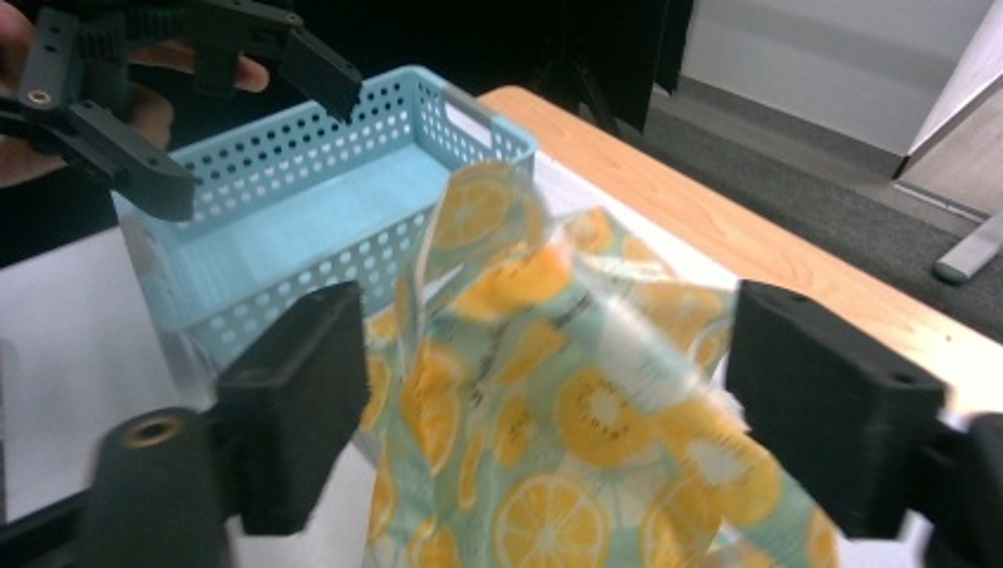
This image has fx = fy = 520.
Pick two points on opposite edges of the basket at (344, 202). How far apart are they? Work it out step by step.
Actual size: about 29.6 cm
Opposite edges: (139, 283), (532, 137)
Size in the image = sqrt((532 - 139)^2 + (283 - 137)^2) = 419 px
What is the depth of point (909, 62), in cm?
126.8
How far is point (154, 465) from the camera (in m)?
0.053
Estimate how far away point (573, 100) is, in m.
1.578
